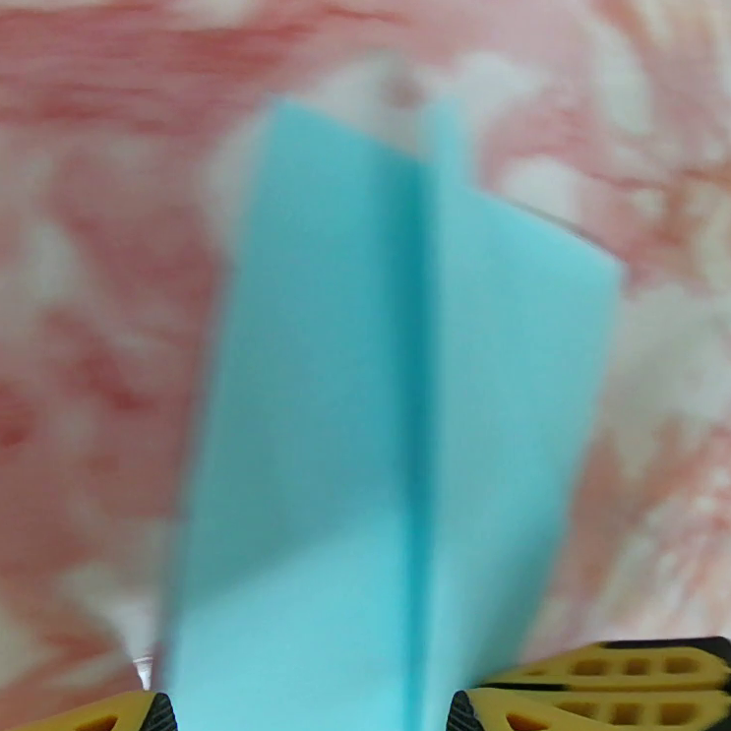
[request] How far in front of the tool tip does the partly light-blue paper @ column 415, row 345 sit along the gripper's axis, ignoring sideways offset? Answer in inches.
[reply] 2
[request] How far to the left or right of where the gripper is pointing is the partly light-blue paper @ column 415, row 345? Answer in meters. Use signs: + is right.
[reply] 0.03
